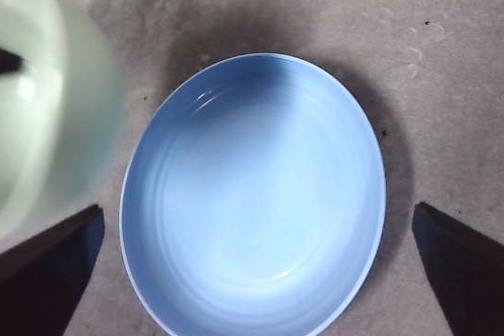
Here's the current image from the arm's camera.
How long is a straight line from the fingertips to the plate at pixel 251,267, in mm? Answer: 183 mm.
